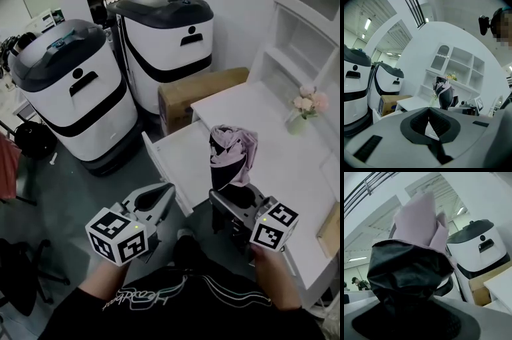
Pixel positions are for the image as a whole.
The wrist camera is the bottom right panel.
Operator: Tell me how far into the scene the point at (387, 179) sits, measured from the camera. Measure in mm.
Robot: 1709 millimeters.
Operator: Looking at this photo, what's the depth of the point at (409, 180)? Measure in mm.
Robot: 1512 millimeters.
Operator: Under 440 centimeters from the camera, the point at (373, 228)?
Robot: Yes.
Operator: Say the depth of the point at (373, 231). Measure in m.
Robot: 2.723 meters.
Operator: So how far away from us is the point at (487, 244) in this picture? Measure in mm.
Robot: 806 millimeters.
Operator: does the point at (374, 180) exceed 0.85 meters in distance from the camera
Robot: Yes.
